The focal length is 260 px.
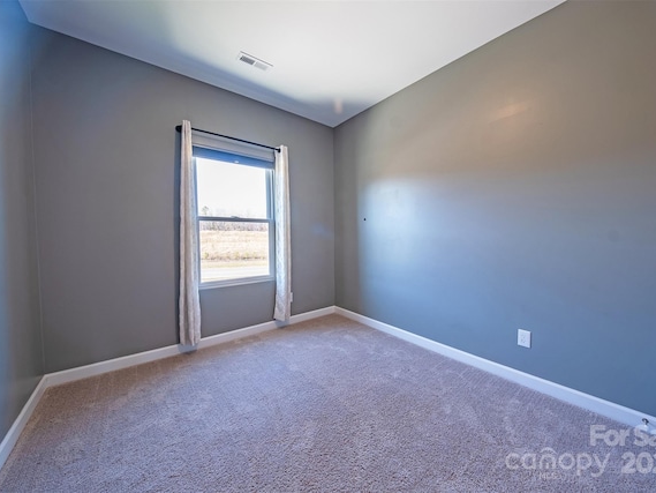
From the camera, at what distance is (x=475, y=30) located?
6.18 ft

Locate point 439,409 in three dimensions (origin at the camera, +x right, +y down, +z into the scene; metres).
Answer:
(0.74, 1.06, 1.64)

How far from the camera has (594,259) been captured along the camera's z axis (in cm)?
155

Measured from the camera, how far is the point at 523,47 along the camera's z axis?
180 centimetres

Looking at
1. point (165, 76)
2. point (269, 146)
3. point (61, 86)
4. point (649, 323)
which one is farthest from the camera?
point (269, 146)

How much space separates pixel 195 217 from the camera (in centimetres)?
257

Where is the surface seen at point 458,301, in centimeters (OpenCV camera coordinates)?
(119, 50, 226)

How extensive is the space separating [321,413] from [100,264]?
2108 millimetres

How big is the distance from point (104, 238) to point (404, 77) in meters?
3.06

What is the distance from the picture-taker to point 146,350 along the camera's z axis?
2392 millimetres

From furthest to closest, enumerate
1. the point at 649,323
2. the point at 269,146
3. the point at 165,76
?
the point at 269,146
the point at 165,76
the point at 649,323

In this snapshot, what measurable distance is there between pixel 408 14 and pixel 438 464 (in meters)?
2.76

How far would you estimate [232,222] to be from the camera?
9.46ft

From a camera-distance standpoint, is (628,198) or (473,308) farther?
(473,308)

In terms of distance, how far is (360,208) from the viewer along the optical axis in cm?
327

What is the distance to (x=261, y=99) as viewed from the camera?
292cm

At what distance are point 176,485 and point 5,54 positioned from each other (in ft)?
8.39

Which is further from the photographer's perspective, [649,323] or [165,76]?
[165,76]

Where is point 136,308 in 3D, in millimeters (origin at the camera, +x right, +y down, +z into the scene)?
(-1672, 547, 2344)

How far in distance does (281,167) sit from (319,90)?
0.92m

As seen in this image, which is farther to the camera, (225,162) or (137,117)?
(225,162)

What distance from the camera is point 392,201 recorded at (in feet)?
9.33

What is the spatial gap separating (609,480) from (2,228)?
3.37 meters
